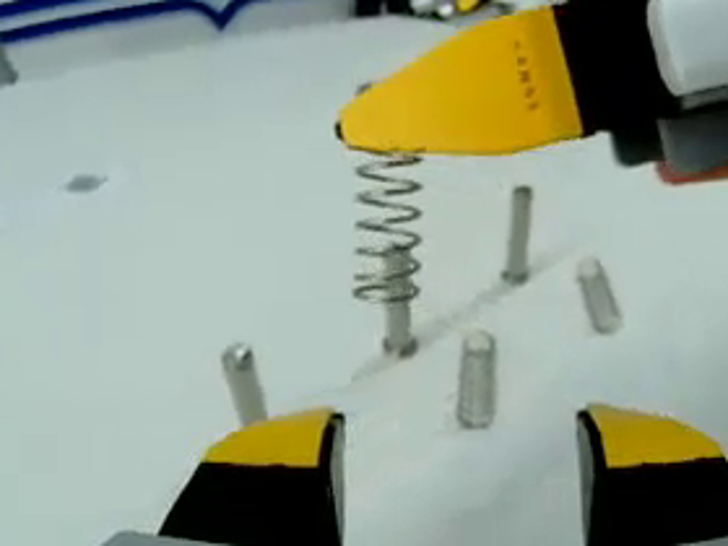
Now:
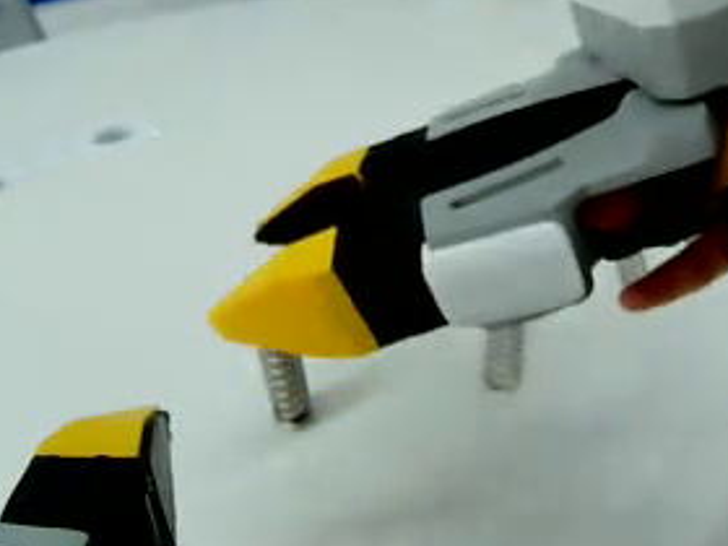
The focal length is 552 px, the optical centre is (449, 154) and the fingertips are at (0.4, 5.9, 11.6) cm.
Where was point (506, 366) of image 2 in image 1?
[477, 400]
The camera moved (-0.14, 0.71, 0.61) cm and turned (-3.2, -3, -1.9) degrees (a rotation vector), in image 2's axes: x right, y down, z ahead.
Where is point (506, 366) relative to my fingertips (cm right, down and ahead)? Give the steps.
In image 1: (477, 400)
Lens distortion: too large to triangulate
Depth ≈ 21.7 cm
Right of the camera ≈ 2.4 cm
Down from the camera ≈ 8.8 cm
Offset = (right, down, depth) - fingertips = (2.4, 8.8, 21.7) - (0.4, 5.9, 11.6) = (2.0, 2.9, 10.1) cm
Between the fingers? no
